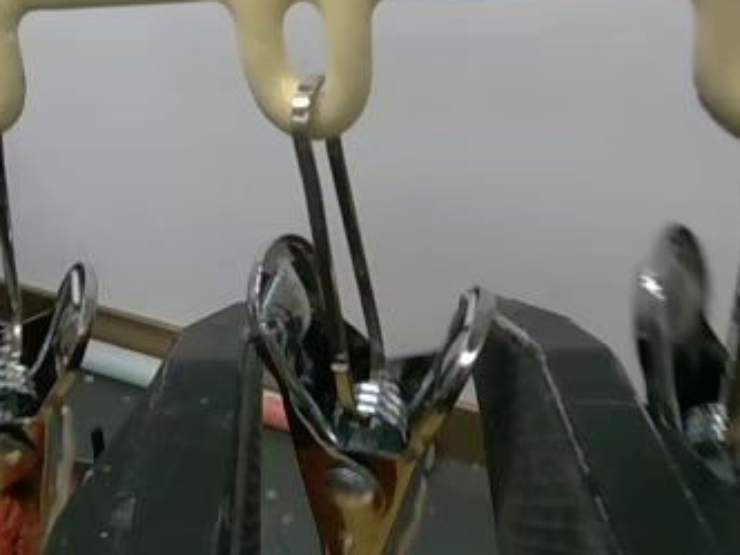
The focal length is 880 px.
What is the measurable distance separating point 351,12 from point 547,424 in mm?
57

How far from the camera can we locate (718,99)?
10.3 centimetres

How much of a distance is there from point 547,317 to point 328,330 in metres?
0.029

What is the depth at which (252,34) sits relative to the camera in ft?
0.369

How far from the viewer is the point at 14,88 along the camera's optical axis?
135 millimetres

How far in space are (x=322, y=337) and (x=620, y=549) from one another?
0.054 metres

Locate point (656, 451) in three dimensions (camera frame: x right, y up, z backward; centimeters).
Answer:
(2.3, -1.4, -7.4)

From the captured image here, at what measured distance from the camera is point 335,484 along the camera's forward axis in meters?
0.121

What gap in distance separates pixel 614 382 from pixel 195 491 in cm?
3.9

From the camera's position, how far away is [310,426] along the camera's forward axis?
0.359ft

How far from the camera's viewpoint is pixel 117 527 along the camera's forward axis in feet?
0.213

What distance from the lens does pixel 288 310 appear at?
109 millimetres

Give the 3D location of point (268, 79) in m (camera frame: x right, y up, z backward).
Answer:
(-0.014, 0.027, -0.115)

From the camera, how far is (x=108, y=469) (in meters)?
0.070

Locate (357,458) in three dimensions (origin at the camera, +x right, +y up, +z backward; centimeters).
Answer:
(-0.2, -2.3, -11.6)

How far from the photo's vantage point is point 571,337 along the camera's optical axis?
3.54 inches
